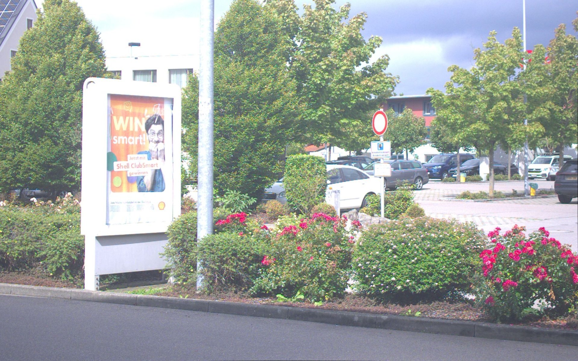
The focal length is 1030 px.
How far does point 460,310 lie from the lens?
10.3 meters

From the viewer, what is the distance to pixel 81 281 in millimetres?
13667

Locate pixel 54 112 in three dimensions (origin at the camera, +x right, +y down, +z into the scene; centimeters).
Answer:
(-725, -200, 3212)

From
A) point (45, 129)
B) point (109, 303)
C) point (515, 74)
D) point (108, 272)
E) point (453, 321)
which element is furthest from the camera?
point (515, 74)

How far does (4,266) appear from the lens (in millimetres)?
13516

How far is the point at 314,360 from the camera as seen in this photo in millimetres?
8339

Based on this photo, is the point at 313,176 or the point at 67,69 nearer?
the point at 313,176

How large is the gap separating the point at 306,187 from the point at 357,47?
8.08 meters

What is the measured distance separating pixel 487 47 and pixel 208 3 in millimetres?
27939

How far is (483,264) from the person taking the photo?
10.2 metres

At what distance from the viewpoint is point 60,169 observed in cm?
3217

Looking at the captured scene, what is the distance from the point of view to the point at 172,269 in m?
13.8

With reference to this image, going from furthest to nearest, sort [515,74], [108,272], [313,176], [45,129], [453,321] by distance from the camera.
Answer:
[515,74]
[45,129]
[313,176]
[108,272]
[453,321]

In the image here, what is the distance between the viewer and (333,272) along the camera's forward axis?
34.7ft

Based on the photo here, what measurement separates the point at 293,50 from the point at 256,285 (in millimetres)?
16172

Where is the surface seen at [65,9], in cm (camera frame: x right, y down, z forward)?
(-722, -540, 3355)

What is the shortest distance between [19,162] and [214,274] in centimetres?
2238

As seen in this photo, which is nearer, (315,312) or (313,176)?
(315,312)

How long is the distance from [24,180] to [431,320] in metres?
25.0

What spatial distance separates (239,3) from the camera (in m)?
27.2

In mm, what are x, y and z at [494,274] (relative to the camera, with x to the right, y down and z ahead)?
(1889, 887, 9406)

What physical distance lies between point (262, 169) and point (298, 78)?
4224mm

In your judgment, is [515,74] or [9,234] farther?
[515,74]
